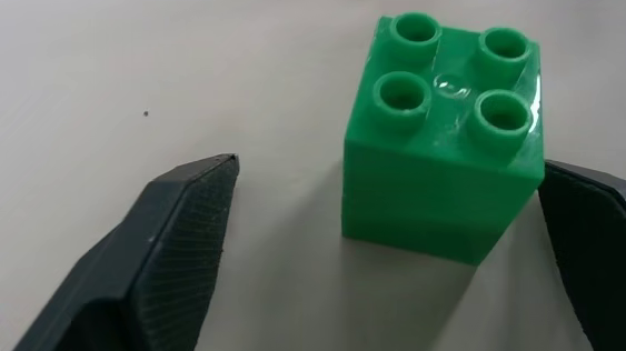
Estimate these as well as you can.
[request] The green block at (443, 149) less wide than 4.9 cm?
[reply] yes
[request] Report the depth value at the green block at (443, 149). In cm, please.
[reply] 7.2
